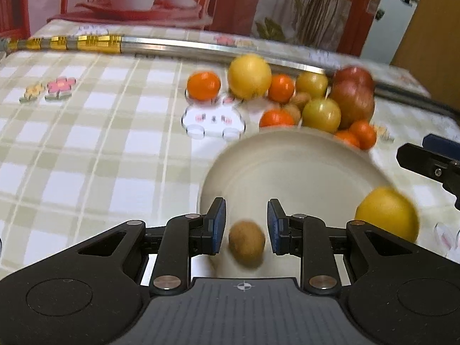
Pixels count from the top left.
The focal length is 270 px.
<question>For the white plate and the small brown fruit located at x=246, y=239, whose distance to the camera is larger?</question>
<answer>white plate</answer>
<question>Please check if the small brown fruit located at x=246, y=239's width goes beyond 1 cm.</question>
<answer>yes</answer>
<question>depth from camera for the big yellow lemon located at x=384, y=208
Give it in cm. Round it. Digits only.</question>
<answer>18</answer>
